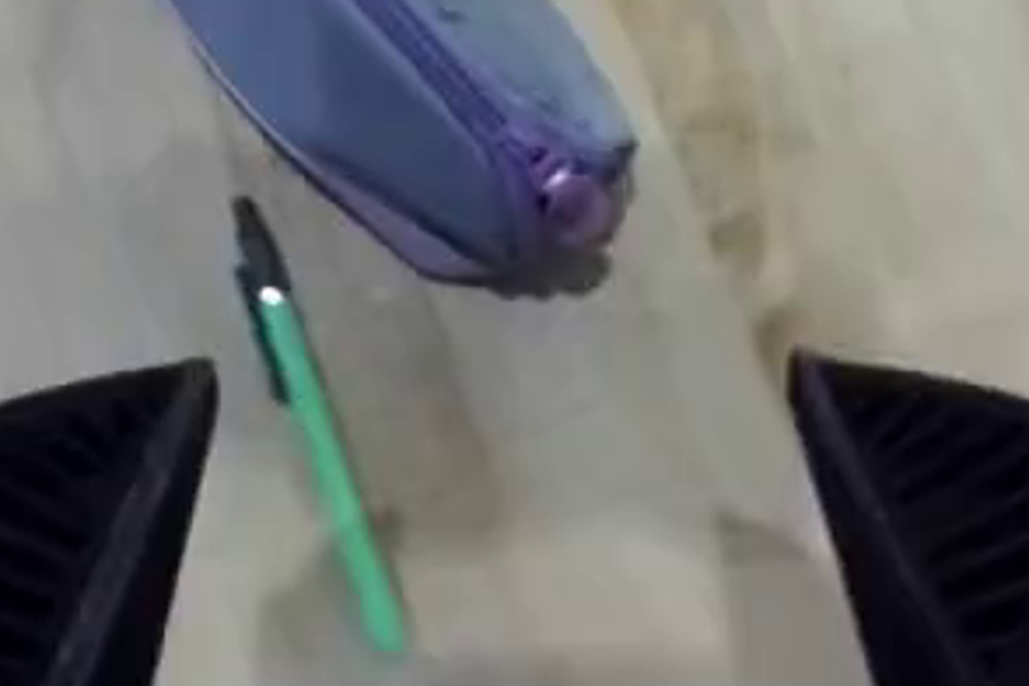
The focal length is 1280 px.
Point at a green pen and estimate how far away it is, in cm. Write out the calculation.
Pixel: (299, 386)
Edge pixels: (235, 200), (390, 654)
Size in pixels = sqrt((390 - 235)^2 + (654 - 200)^2) = 480 px
True size ≈ 14.8 cm
Distance from the camera = focal length * true size / size in pixels = 1280 * 14.8 / 480 = 39.5 cm
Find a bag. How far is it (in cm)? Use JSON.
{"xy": [390, 50], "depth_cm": 32.4}
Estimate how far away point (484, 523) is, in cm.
39.7
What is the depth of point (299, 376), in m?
0.394
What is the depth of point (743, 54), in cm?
42.3
